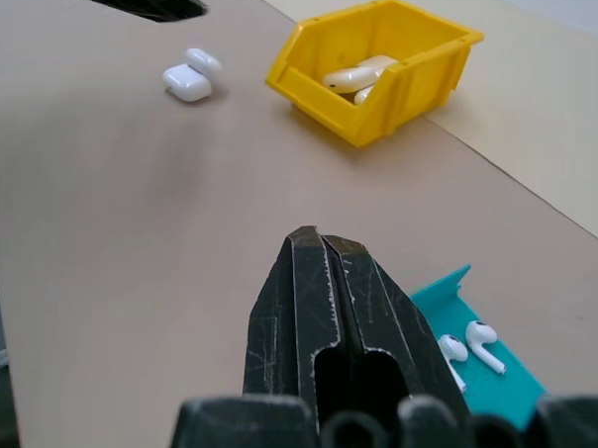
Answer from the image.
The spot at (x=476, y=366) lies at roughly 22 centimetres from the camera.
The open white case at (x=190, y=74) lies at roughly 36 centimetres from the camera.
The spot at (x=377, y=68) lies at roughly 38 centimetres from the camera.
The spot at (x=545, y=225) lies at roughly 30 centimetres from the camera.
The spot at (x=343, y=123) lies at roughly 32 centimetres from the camera.
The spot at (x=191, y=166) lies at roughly 31 centimetres from the camera.
